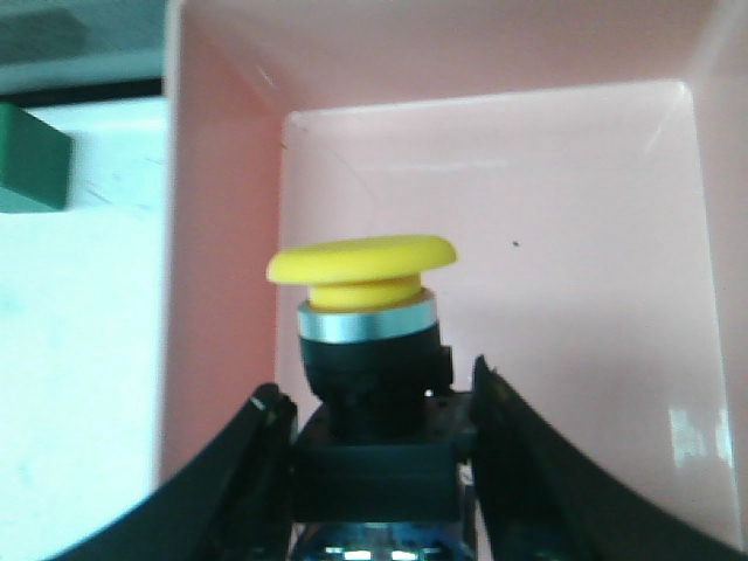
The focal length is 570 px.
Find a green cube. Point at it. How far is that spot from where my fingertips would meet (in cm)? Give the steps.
Where the fingertips would meet: pixel (385, 424), depth: about 11.7 cm
Green cube: pixel (35, 151), depth: about 33.9 cm
Ahead = object depth - fingertip depth = 33.9 - 11.7 = 22.2 cm
Right of the fingertips: about -19.8 cm
Down from the fingertips: about -9.9 cm
Straight-line distance = sqrt(ahead^2 + right^2 + down^2) = sqrt(22.2^2 + (-19.8)^2 + (-9.9)^2) = 31.4 cm
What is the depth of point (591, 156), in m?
0.305
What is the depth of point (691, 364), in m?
0.276
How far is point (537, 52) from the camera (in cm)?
26.5
